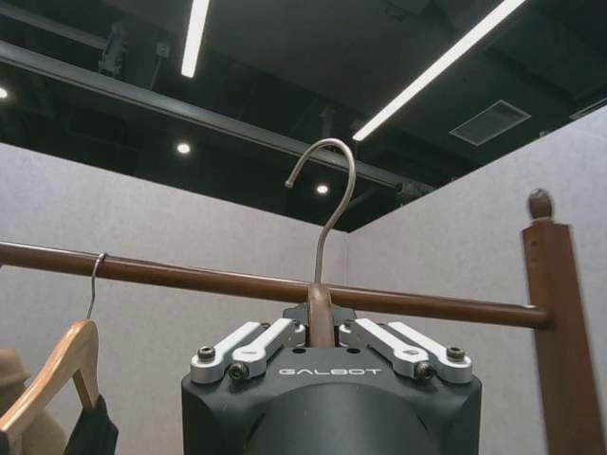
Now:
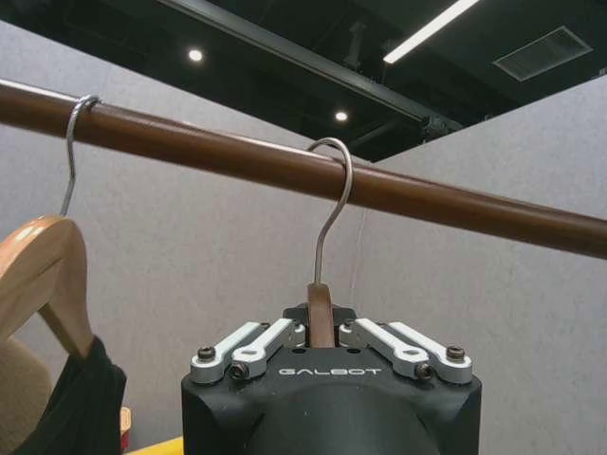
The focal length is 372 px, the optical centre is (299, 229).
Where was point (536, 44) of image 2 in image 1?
[483, 115]
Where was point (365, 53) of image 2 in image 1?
[336, 133]
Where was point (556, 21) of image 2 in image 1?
[494, 96]
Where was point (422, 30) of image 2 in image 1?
[381, 113]
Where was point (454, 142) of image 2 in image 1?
[412, 211]
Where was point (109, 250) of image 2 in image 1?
[107, 338]
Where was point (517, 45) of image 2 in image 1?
[467, 117]
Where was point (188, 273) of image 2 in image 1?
[181, 353]
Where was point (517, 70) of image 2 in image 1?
[472, 137]
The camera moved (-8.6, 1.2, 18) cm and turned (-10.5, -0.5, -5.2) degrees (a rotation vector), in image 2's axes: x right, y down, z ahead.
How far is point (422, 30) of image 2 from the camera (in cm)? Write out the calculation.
In image 1: (381, 113)
Lens distortion: small
Without the rotation = (381, 113) rotated by (10.5, 0.5, 5.2) degrees = (405, 41)
Shift in x = 405 - 422 = -17 px
Pixels from centre = 405 - 299 = 106 px
Depth = (focal length * move right - pixels from centre * move ahead) / shift = (372 * (-8.6) - 106 * 18) / (-17) = (-3199.2 - 1908) / (-17) = -5107.2 / (-17) = 300.4 cm
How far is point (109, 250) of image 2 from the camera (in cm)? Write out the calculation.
In image 1: (107, 338)
Lens distortion: small
Without the rotation = (107, 338) rotated by (10.5, 0.5, 5.2) degrees = (111, 250)
Shift in x = 111 - 109 = 2 px, too small to triangulate
Estimated depth: about 167.1 cm
